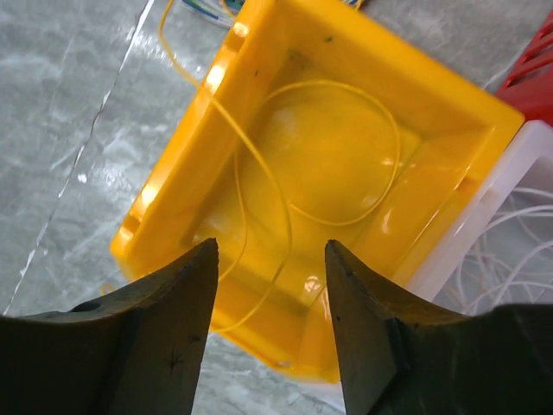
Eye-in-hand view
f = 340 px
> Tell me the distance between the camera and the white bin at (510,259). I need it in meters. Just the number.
0.215
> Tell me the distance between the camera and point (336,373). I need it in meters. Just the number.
0.155
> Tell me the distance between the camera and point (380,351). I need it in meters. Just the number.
0.064
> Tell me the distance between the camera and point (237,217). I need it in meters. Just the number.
0.225
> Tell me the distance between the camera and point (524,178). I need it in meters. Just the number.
0.146
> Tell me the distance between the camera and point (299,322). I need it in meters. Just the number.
0.224
